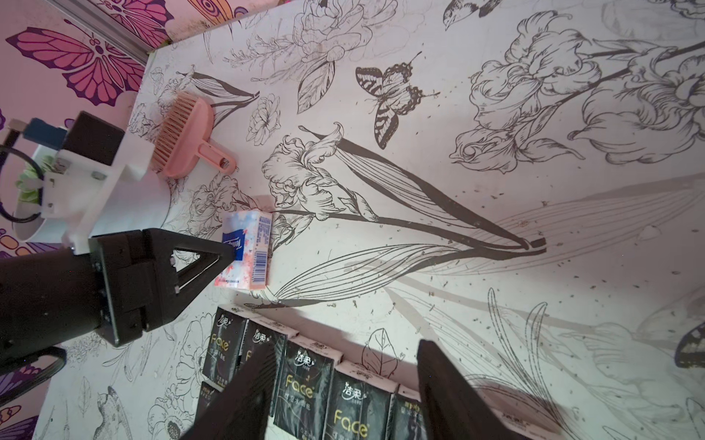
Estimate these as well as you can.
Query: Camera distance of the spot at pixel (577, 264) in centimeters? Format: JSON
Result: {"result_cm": 16.0}
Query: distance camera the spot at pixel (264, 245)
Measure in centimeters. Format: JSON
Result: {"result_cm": 26.1}
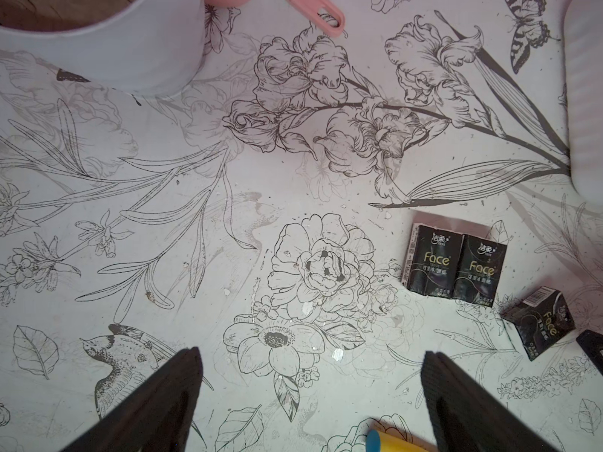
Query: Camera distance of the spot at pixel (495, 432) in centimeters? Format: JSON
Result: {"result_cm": 5.8}
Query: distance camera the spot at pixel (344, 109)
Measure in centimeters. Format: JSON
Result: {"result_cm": 24.3}
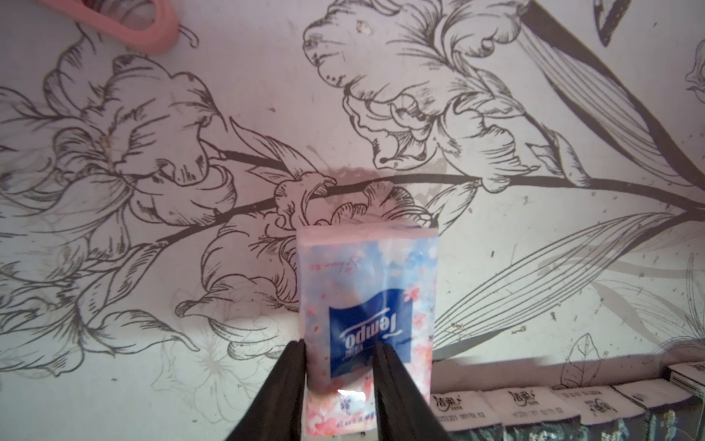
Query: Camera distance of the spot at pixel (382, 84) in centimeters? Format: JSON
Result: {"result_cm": 10.5}
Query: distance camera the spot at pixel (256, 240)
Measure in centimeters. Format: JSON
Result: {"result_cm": 10.4}
